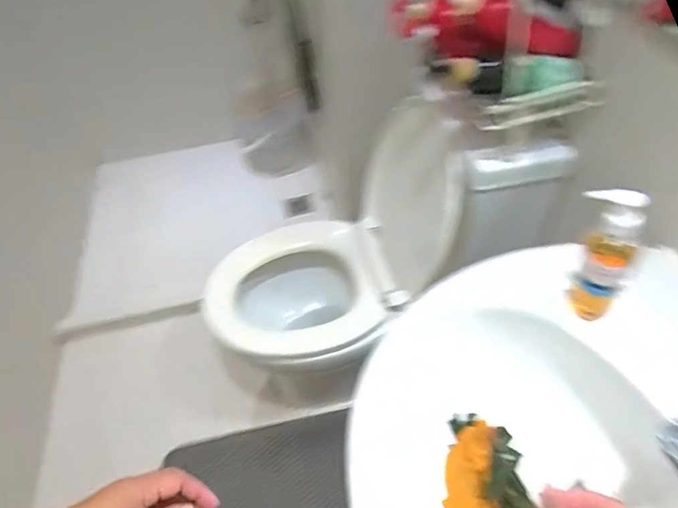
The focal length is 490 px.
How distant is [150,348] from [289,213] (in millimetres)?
763

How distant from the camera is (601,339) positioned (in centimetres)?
61.0

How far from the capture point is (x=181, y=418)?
1.364m

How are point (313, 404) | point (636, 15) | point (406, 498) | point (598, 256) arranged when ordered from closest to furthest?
point (598, 256) < point (406, 498) < point (636, 15) < point (313, 404)

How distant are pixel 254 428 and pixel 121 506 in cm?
99.2

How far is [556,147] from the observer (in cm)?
75.2

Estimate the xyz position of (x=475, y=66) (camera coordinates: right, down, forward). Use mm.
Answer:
(173, -238, 621)

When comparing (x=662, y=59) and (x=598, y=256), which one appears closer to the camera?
(x=598, y=256)

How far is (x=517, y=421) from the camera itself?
2.118 ft

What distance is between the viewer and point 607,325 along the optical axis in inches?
23.87

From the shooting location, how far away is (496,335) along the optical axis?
2.098ft

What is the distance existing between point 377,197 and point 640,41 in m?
0.616

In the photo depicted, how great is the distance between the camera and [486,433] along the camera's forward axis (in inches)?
24.32

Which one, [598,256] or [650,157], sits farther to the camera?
[650,157]

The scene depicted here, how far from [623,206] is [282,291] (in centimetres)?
95.5

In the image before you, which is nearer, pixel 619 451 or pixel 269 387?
pixel 619 451

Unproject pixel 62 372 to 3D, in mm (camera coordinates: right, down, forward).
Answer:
(-815, 350, 1454)

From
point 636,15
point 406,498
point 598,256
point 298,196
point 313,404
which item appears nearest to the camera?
point 598,256

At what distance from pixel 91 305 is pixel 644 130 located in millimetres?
1493

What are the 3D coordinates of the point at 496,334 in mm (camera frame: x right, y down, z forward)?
(204, 104, 639)

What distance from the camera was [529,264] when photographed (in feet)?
2.112

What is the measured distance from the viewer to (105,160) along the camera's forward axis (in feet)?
7.633

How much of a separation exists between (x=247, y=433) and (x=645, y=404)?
0.997 meters
